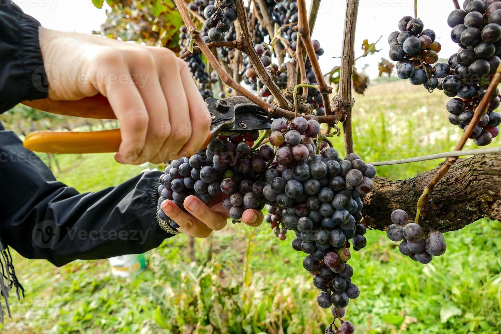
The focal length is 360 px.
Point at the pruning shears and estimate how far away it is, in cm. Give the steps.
Position in the image: (110, 140)
Opposite edges: (26, 136), (267, 115)
Span in the image = √((267 − 26)² + (136 − 115)²) = 242 px
Real span ≈ 19.1 cm
Distance = focal length × real span / span in the image = 360 × 19.1 / 242 = 28.4 cm
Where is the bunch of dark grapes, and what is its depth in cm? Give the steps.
Position in the image: (215, 176)
Opposite edges: (158, 192), (271, 157)
Span in the image = √((271 − 158)² + (192 − 157)²) = 118 px
Real span ≈ 11.5 cm
Distance = focal length × real span / span in the image = 360 × 11.5 / 118 = 35.1 cm
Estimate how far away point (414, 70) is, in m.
0.337
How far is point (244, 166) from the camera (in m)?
0.337
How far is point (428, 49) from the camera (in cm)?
33.2
